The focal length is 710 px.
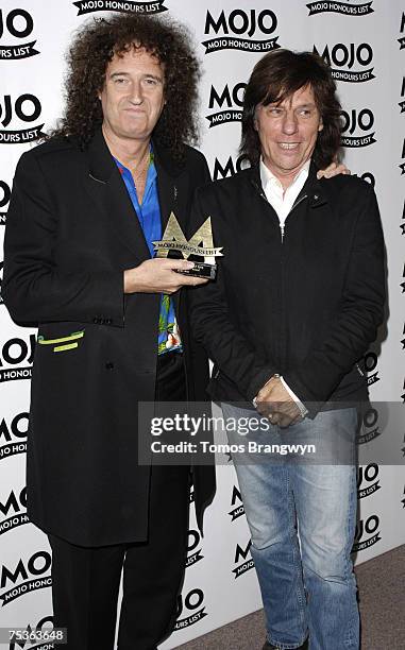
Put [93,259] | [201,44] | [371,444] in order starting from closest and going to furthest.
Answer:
[93,259]
[201,44]
[371,444]

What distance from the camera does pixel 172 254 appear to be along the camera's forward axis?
1854 mm

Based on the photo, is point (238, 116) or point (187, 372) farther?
point (238, 116)

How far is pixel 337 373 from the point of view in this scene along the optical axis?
1.94m

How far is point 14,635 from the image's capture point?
2.44 meters

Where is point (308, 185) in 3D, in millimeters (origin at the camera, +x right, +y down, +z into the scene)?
(300, -394, 2008)

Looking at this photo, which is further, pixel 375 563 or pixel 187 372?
pixel 375 563

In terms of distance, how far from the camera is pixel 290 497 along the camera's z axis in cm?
221

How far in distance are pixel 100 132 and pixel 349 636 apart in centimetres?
160

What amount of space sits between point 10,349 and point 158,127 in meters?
0.84

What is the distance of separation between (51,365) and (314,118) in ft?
3.29

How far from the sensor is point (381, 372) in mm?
3096

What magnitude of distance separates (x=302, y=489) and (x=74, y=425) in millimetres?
678

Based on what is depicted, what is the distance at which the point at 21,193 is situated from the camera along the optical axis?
1889mm

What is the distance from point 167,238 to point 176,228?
4 centimetres

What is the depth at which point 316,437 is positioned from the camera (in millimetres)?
2004

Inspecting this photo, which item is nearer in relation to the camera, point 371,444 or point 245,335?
point 245,335

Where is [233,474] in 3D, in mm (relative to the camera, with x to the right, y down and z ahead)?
(120, 581, 2771)

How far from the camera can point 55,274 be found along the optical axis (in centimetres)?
187

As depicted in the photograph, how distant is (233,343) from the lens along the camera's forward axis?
199 centimetres

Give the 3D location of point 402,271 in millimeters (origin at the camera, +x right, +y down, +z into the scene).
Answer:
(858, -231, 3059)

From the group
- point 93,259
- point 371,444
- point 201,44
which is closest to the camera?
point 93,259

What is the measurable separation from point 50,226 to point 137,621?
133 cm
